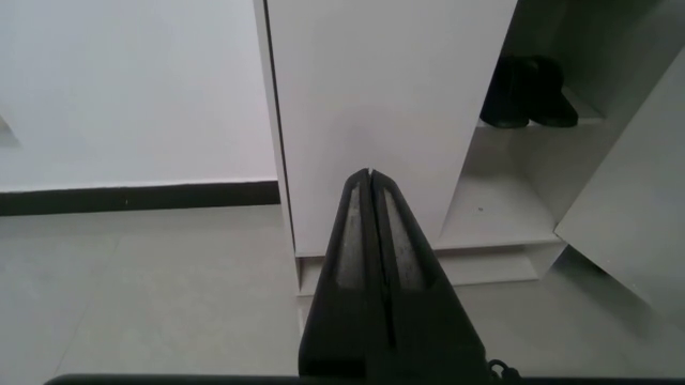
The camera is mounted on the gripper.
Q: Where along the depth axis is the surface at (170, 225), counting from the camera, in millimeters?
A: approx. 744 millimeters
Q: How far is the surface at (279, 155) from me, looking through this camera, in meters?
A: approx. 0.390 meters
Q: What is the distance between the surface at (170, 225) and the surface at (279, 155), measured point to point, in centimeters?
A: approx. 47.2 centimeters
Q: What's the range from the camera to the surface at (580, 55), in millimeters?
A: approx. 535 millimeters
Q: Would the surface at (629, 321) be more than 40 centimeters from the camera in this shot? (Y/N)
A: Y
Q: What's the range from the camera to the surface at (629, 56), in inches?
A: approx. 17.7 inches
